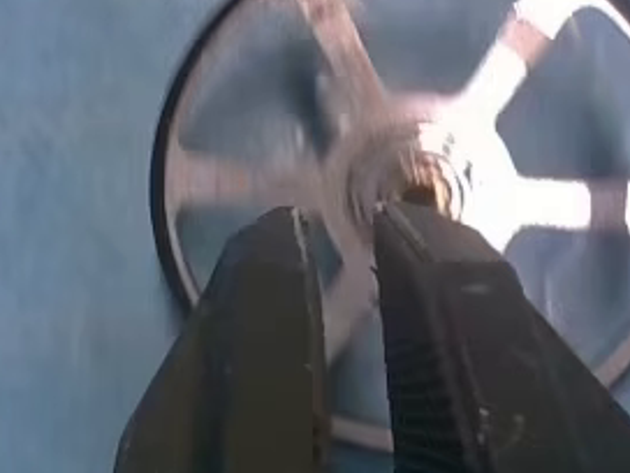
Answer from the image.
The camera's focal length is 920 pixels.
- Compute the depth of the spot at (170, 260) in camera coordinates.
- 14.9 centimetres.
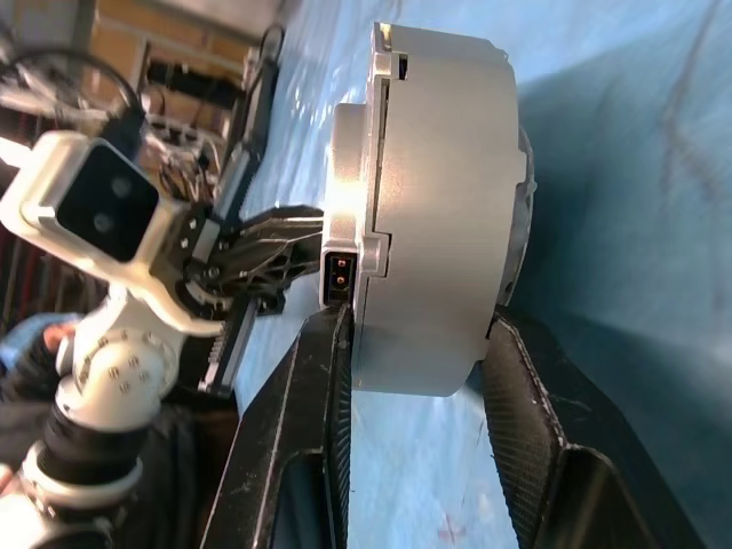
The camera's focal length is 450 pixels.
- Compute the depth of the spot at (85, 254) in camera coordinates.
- 18.9 centimetres.
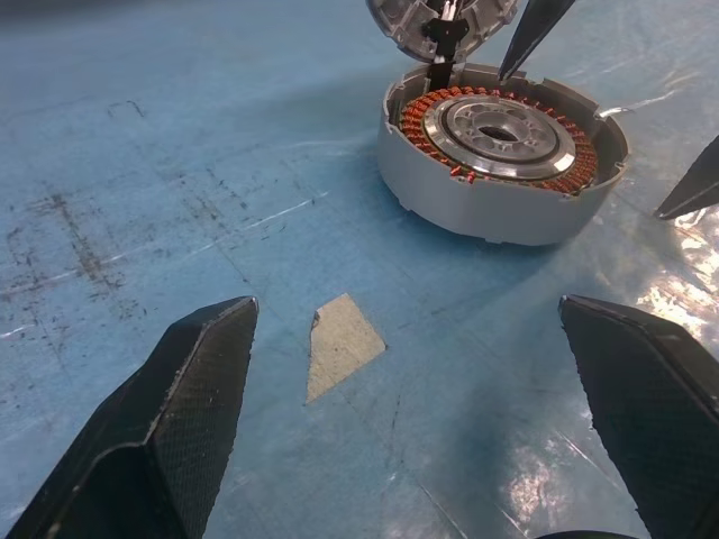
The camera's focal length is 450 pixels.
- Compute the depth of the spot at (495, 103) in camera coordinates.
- 18.1 centimetres.
